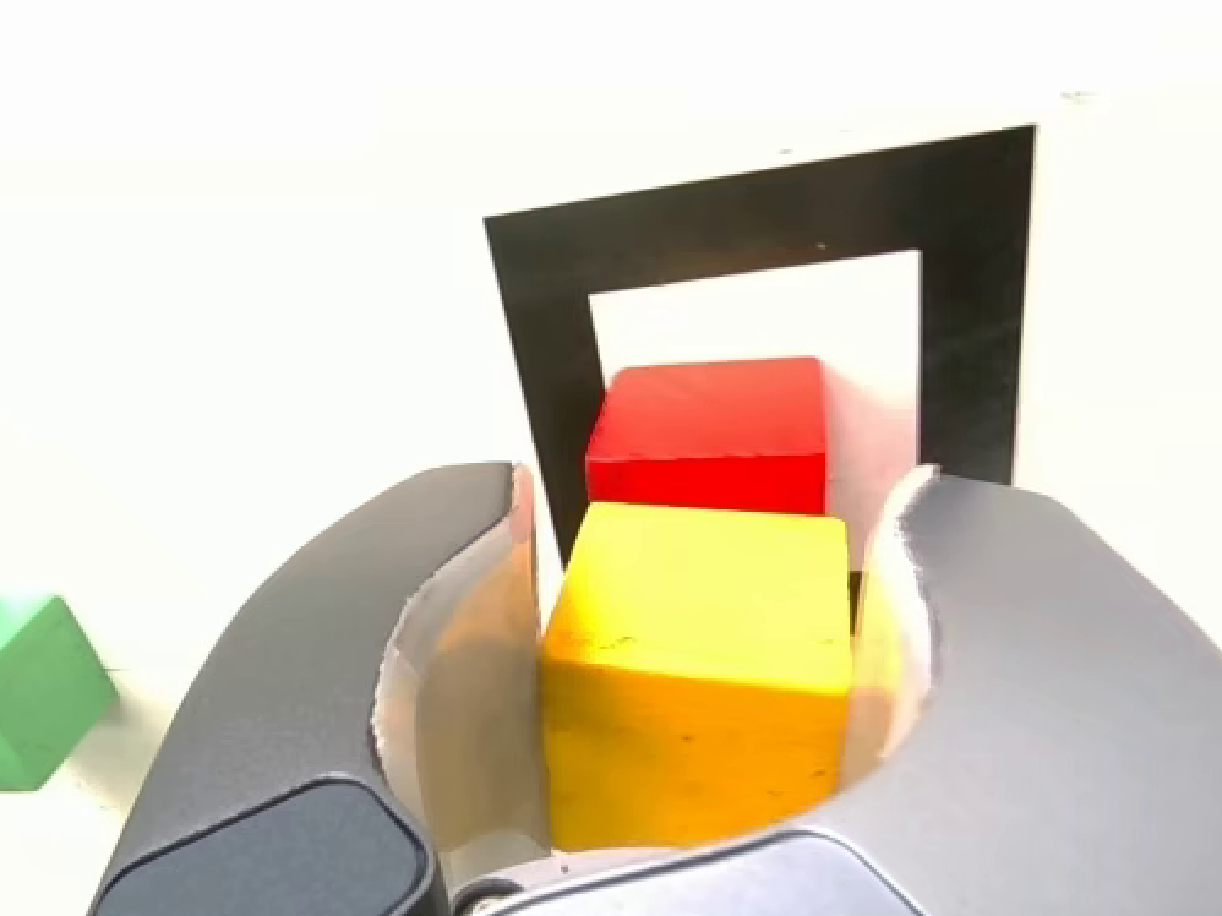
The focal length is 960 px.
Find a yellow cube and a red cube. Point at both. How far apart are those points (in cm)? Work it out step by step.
Yellow cube: pixel (701, 674), depth ≈ 11.5 cm
Red cube: pixel (711, 432), depth ≈ 16.5 cm
Gap in the image plane ≈ 3.8 cm
Depth gap = 16.5 − 11.5 = 5.0 cm
Straight-line distance = √(gap in the image plane² + depth gap²) = √(3.8² + 5.0²) = 6.3 cm
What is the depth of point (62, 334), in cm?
22.0
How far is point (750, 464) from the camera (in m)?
0.156
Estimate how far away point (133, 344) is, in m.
0.218
